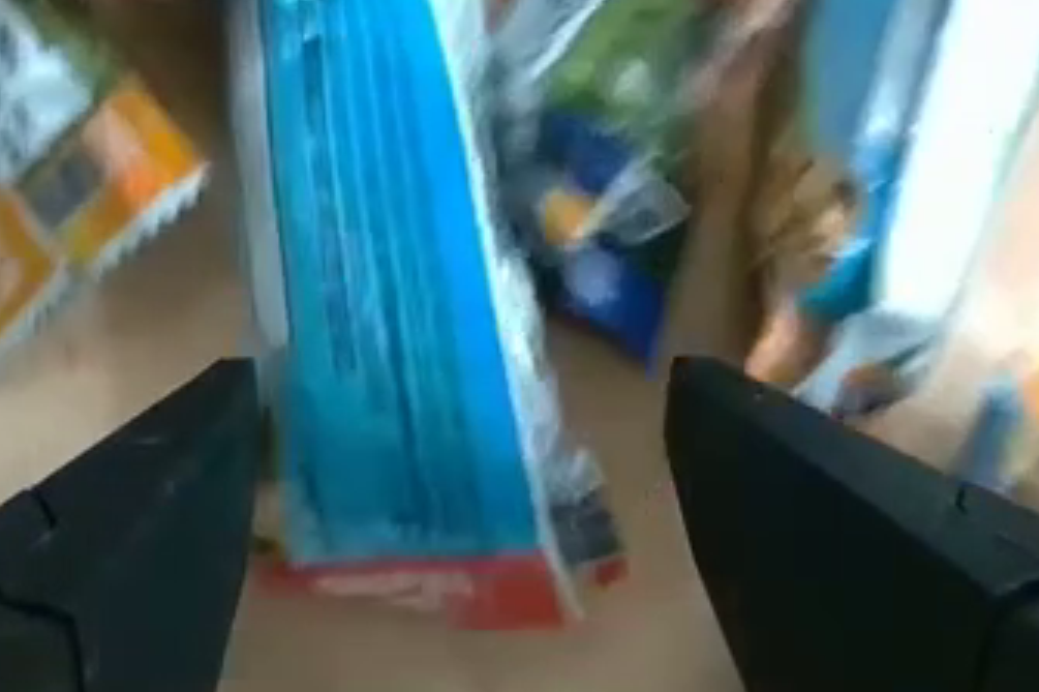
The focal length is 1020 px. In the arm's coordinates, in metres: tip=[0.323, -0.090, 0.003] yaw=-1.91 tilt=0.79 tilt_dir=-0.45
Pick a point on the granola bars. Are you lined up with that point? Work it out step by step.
Granola bars: pixel (395, 181)
Spot straight below the gripper: (488, 410)
Gap right in the picture ≈ -0.012 m
Gap up in the picture ≈ 0.019 m
Picture right, in the arm's axes = (cos(yaw), sin(yaw)) = (cos(-1.91), sin(-1.91)) = (-0.333, -0.943)
Picture up, in the arm's axes = (-sin(yaw), cos(yaw)) = (0.943, -0.333)
Move = gap right · picture right + gap up · picture up = -0.012 · (-0.333, -0.943) + 0.019 · (0.943, -0.333) = (0.022, 0.005) m
Target = tip + move = (0.323, -0.090) + (0.022, 0.005) = (0.345, -0.085) m
Length of the move = √(0.022² + 0.005²) = 0.023 m
Lined up (within 0.02 m)? 0.023 ≥ 0.02, so no
